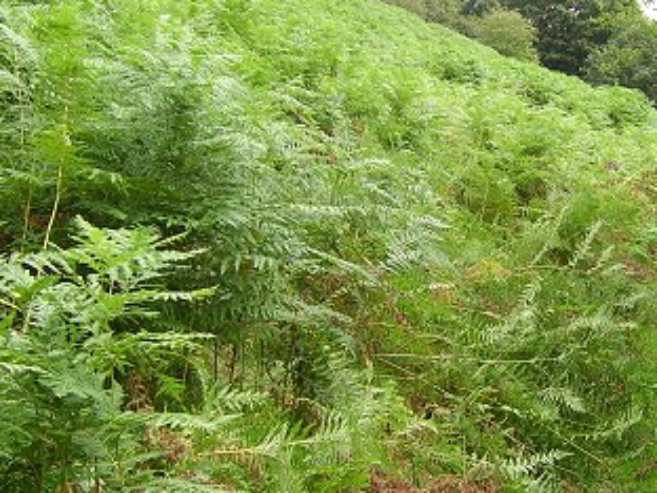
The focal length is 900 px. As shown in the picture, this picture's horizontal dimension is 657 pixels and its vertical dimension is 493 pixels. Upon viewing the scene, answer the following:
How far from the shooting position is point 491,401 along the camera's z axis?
559cm

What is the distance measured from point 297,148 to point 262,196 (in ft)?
3.43

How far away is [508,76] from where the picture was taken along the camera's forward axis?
17625mm

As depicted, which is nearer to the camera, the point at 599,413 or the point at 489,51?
the point at 599,413

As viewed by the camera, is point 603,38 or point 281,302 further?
point 603,38

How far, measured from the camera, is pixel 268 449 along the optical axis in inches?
129

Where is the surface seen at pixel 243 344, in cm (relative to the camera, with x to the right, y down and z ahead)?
(-39, 46, 435)

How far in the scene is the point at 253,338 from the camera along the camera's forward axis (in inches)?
176

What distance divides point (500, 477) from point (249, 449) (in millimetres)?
2096

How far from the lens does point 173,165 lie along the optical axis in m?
4.18

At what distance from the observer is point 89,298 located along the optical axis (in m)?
2.86

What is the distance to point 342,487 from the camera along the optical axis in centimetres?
356

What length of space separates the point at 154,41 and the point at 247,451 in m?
2.58

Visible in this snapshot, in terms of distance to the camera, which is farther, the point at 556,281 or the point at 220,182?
the point at 556,281

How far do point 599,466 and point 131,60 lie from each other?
145 inches

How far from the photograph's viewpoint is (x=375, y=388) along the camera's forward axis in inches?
183

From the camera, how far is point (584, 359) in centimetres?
633

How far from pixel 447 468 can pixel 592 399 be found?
1.84m

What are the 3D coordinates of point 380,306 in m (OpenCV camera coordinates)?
(0.32, 0.37, 5.50)

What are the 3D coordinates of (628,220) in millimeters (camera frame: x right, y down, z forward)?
(3336, -295, 9691)

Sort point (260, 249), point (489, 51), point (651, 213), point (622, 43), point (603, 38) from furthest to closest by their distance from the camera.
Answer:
point (603, 38) → point (622, 43) → point (489, 51) → point (651, 213) → point (260, 249)

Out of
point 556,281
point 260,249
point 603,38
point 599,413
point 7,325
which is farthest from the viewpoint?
point 603,38

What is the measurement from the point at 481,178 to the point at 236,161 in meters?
5.23
